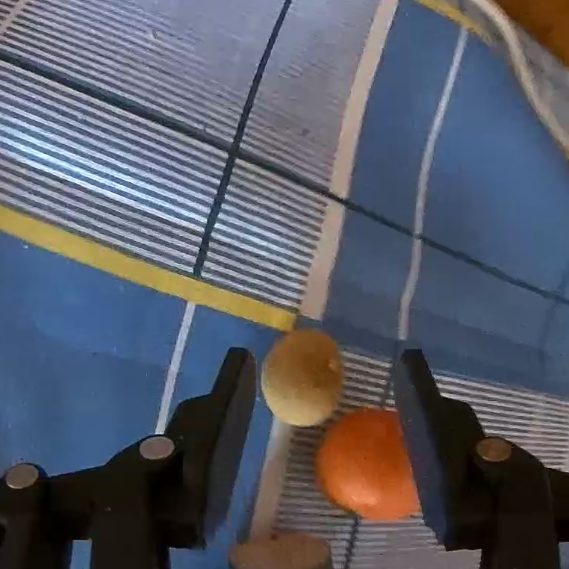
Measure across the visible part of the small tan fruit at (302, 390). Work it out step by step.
True size ≈ 2.9 cm
Opposite edges: (302, 328), (302, 428)
Apparent size = 428 - 328 = 100 px
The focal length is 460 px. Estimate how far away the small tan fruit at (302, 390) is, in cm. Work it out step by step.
Depth = focal length * true size / apparent size = 460 * 2.9 / 100 = 13.3 cm
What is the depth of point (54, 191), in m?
0.114
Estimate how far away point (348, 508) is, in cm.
11.6
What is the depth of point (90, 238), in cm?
11.7
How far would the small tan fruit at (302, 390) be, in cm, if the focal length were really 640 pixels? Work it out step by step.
Depth = focal length * true size / apparent size = 640 * 2.9 / 100 = 18.6 cm
